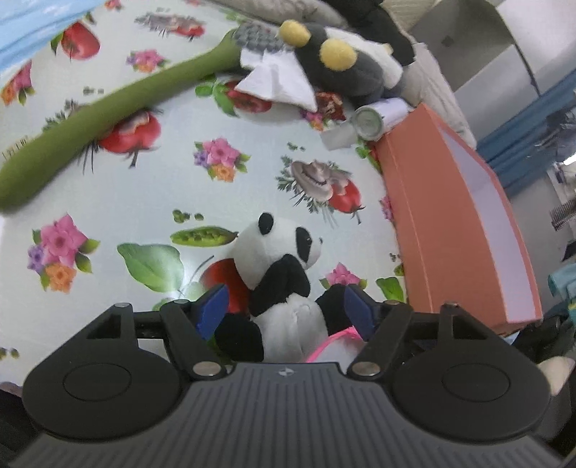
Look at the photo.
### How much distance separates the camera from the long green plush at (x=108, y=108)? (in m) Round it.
About 0.18 m.

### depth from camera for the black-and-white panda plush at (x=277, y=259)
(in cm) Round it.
About 17 cm.

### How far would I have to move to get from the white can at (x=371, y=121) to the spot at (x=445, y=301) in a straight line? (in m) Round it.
About 0.30 m.

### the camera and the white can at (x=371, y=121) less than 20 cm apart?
Nope.

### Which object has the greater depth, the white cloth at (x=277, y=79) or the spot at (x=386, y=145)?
The spot at (x=386, y=145).

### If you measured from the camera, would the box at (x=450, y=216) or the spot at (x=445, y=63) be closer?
The box at (x=450, y=216).

